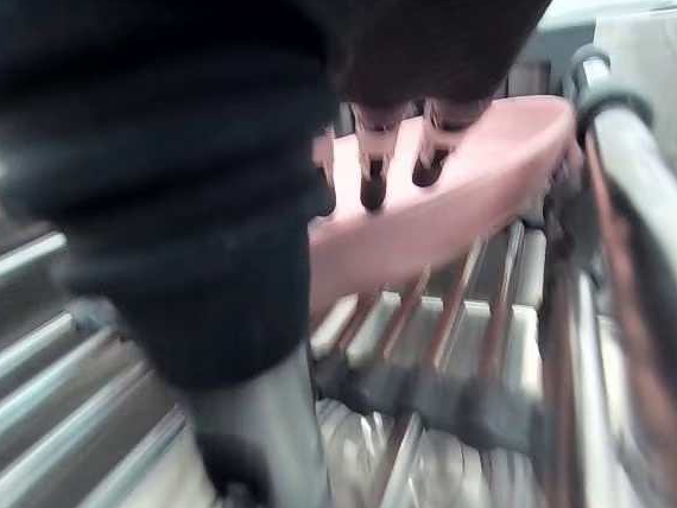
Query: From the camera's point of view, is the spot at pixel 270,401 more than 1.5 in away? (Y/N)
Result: Y
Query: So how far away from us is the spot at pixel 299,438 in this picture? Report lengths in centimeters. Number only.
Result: 6.6
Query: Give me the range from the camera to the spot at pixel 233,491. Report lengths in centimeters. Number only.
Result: 6.5
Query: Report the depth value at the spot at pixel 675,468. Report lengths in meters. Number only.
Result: 0.069
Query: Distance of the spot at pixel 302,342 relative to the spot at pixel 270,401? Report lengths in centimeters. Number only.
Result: 1.2
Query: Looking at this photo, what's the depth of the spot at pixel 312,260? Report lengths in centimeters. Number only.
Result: 10.5
